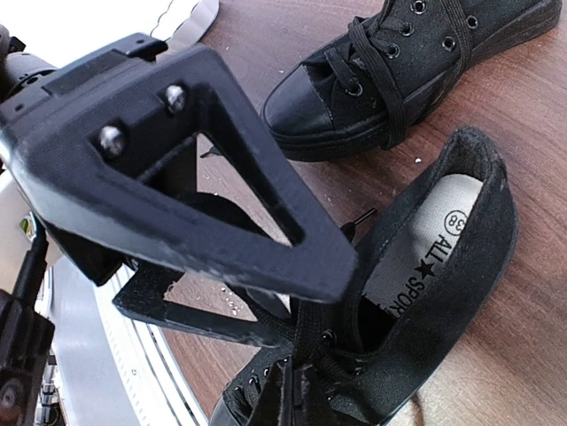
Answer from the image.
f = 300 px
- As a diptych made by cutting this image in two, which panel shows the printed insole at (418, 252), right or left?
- Right.
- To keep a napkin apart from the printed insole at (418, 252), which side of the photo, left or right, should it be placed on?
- Left.
